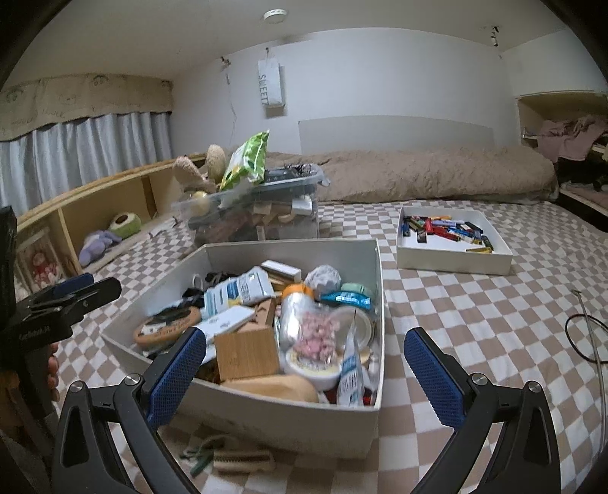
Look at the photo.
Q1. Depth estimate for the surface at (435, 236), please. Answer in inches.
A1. 22.2 inches

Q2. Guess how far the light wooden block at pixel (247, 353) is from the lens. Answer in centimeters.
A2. 18.5 centimeters

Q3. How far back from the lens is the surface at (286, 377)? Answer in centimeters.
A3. 17.1 centimeters

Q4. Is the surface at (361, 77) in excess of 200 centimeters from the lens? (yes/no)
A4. No

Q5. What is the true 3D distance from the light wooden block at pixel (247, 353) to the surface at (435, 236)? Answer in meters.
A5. 0.569 meters

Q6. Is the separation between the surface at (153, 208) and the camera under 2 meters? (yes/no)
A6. Yes

